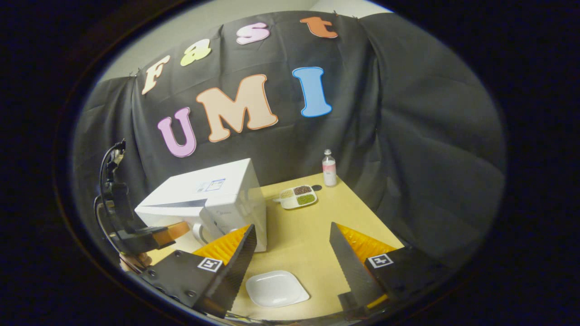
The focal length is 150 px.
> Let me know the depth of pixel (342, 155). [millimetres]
752 mm
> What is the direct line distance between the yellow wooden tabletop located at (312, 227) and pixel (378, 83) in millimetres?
858 mm
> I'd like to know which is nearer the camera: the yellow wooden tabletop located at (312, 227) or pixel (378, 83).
the yellow wooden tabletop located at (312, 227)
